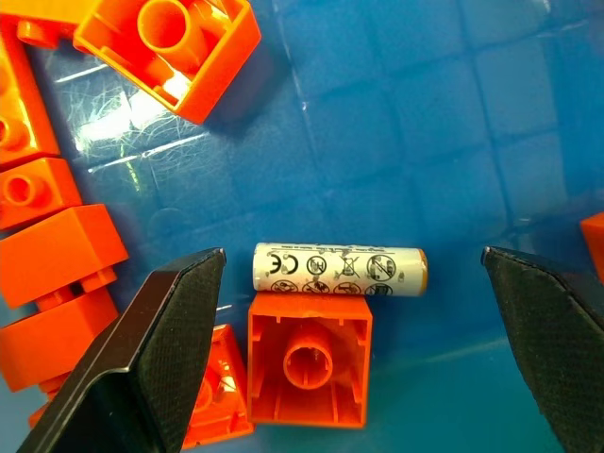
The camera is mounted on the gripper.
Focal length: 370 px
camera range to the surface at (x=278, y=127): 11cm
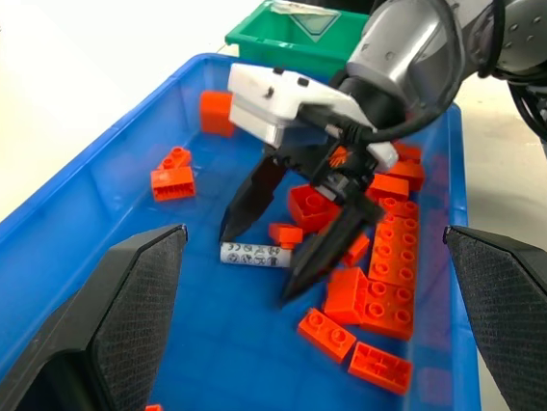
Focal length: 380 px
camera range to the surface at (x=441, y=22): 19cm
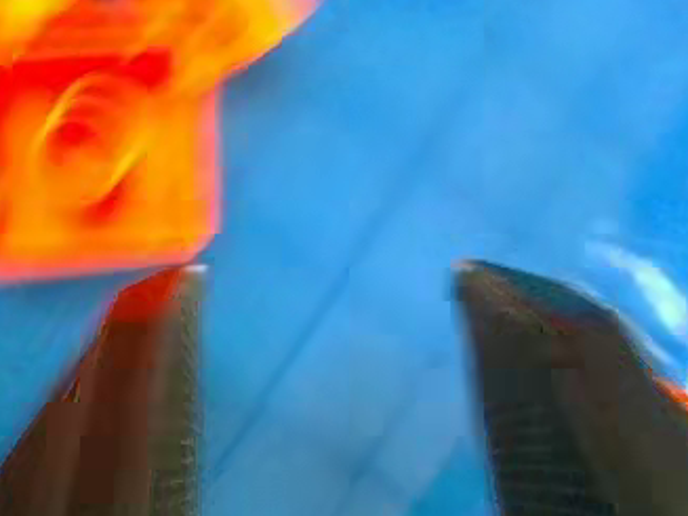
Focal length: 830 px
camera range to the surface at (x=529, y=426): 8cm
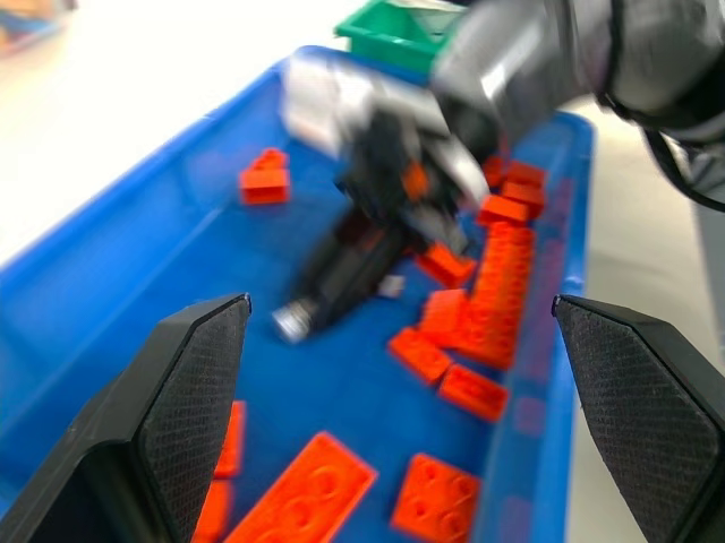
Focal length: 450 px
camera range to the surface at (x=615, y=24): 20cm
